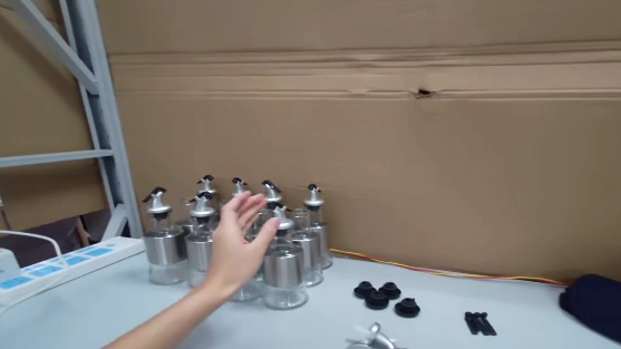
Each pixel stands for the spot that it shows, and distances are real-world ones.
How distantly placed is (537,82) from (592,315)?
0.394 metres

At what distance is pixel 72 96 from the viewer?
0.656 meters

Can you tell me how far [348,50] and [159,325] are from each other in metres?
0.523

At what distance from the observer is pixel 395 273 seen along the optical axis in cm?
53.3

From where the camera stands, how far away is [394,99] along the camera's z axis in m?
0.535

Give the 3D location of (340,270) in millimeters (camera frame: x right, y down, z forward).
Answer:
(49, 211, 553)

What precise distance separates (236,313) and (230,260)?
15.6cm

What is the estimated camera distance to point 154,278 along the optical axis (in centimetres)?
52.9

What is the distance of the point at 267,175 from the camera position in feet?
2.197

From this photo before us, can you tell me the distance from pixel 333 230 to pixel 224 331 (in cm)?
29.2

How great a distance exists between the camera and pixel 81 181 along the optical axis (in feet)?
2.238

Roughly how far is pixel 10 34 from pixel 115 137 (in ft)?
0.710

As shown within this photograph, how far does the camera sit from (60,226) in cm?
120.9

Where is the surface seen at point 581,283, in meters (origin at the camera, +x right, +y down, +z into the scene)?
(0.363, 0.192, 0.431)

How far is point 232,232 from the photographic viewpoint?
0.357 meters

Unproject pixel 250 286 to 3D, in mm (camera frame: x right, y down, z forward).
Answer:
(-90, 222, 502)

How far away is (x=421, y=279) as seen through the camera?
508mm

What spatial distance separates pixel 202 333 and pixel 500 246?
0.459 meters
